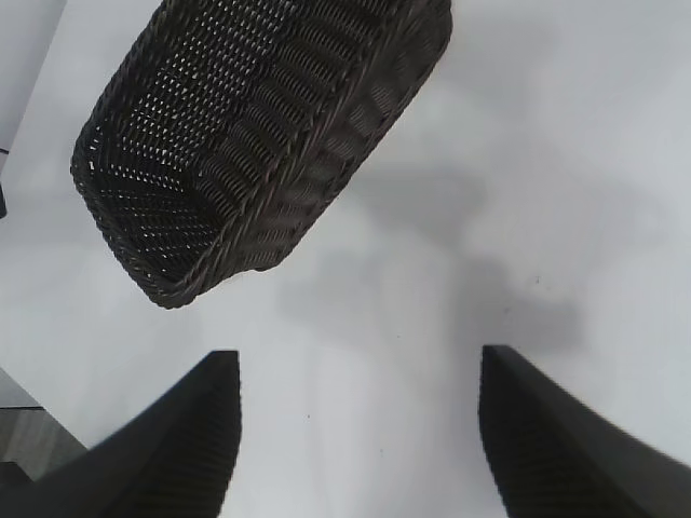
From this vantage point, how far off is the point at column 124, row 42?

Around 527 mm

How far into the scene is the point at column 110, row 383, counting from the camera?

Around 466 mm

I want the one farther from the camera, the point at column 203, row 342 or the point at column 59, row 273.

The point at column 59, row 273

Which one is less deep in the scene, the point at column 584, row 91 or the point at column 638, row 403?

The point at column 638, row 403

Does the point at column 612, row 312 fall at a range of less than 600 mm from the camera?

Yes

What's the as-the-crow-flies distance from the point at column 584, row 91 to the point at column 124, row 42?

Around 430 mm

